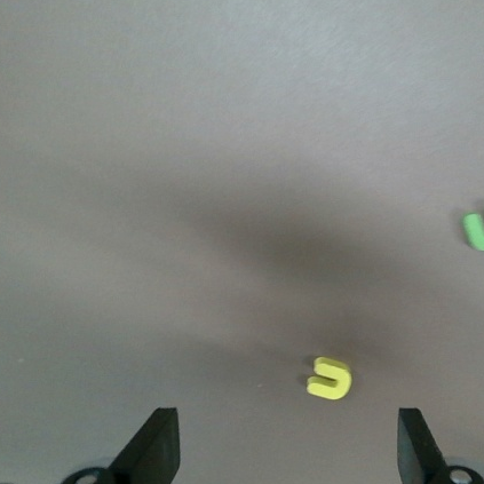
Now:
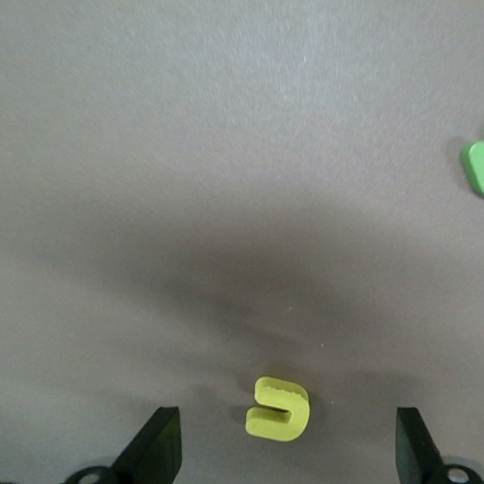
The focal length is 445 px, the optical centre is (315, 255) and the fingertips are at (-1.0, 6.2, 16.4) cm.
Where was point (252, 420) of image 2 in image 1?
[311, 384]
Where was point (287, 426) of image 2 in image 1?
[335, 389]
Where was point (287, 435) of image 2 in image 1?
[335, 395]
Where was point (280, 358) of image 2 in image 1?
[333, 345]
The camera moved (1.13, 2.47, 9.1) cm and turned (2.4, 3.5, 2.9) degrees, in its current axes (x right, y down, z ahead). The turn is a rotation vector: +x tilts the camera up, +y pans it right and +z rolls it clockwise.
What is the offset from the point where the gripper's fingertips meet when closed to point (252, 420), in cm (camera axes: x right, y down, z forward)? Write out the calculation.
Same point in image 1: (311, 384)
Lens distortion: small
Corrected for the turn = (311, 384) rotated by (-2.4, -3.5, -2.9) degrees = (291, 405)
Parallax in x = 291 − 252 = 39 px
Pixels from centre = 291 − 315 = -24 px
Depth = (focal length × move right − pixels from centre × move ahead) ÷ parallax = (445 × 1.13 − (-24) × 9.1) ÷ 39 = (502.85 − (-218.4)) ÷ 39 = 721.25 ÷ 39 = 18.5 cm
Right of the camera = (x − centre x) × depth ÷ focal length = (252 − 315) × 18.5 ÷ 445 = -2.6 cm
Down from the camera = (y − centre y) × depth ÷ focal length = (420 − 255) × 18.5 ÷ 445 = 6.9 cm
Offset = (right, down, depth) − fingertips = (-2.6, 6.9, 18.5) − (-1.0, 6.2, 16.4) = (-1.6, 0.7, 2.1) cm
If I closed now, would that point be between the fingertips? no
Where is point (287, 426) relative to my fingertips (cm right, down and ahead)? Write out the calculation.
Same point in image 1: (335, 389)
Lens distortion: small
Corrected for the turn = (335, 389) rotated by (-2.4, -3.5, -2.9) degrees = (315, 409)
Parallax in x = 315 − 287 = 28 px
Pixels from centre = 315 − 315 = 0 px
Depth = (focal length × move right − pixels from centre × move ahead) ÷ parallax = (445 × 1.13 − 0 × 9.1) ÷ 28 = (502.85 − 0) ÷ 28 = 502.85 ÷ 28 = 18.0 cm
Right of the camera = (x − centre x) × depth ÷ focal length = (287 − 315) × 18.0 ÷ 445 = -1.1 cm
Down from the camera = (y − centre y) × depth ÷ focal length = (426 − 255) × 18.0 ÷ 445 = 6.9 cm
Offset = (right, down, depth) − fingertips = (-1.1, 6.9, 18.0) − (-1.0, 6.2, 16.4) = (-0.1, 0.7, 1.6) cm
If I closed now, would that point be between the fingertips? no
